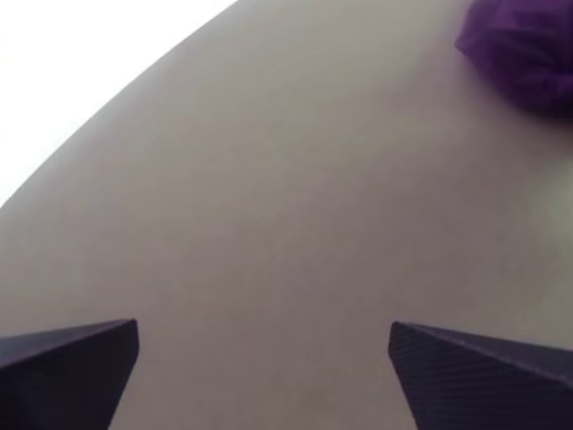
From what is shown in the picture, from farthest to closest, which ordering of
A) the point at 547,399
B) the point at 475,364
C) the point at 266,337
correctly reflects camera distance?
the point at 266,337 > the point at 475,364 > the point at 547,399

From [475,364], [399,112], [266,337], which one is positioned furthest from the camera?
[399,112]

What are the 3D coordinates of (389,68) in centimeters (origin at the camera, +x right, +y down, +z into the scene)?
(8.8, -12.4, 34.6)

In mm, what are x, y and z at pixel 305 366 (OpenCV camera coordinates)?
(12, 89, 245)

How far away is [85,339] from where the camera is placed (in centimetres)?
7.9

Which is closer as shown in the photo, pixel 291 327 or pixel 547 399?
pixel 547 399

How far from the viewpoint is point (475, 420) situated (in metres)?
0.069

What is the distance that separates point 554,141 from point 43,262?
41.8 cm

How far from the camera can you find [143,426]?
0.238m

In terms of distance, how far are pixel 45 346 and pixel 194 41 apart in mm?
390

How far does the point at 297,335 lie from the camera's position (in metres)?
0.254

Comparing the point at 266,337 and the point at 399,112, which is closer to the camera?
the point at 266,337

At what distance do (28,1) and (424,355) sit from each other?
0.531 m

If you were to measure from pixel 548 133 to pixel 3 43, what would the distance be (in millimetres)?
564

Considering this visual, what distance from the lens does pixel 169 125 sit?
35.1 cm

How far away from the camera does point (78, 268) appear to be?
29.9 centimetres

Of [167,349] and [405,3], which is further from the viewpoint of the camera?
[405,3]

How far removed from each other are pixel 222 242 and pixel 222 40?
215 mm

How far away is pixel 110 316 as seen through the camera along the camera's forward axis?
10.89 inches

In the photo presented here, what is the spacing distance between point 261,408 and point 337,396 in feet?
0.148

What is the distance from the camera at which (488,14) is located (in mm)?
325

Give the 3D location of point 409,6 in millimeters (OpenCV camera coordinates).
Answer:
(124, -207, 384)

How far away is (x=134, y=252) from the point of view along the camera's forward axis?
0.298 metres
